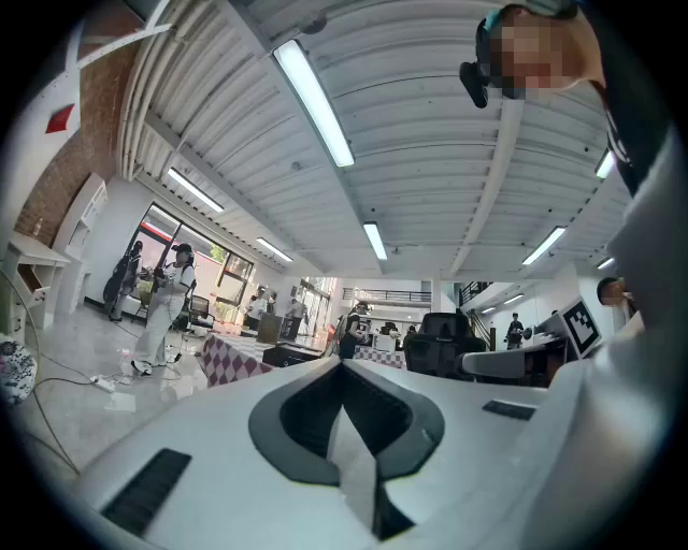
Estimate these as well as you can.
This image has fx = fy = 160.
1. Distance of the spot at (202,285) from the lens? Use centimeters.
342.7 cm
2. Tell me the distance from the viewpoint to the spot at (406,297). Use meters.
4.149 m
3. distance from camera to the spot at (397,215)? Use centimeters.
266.5 cm
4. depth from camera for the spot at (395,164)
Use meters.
1.775 m
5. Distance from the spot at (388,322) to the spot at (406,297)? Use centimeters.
86.9 cm
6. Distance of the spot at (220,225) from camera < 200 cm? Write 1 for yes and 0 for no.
0
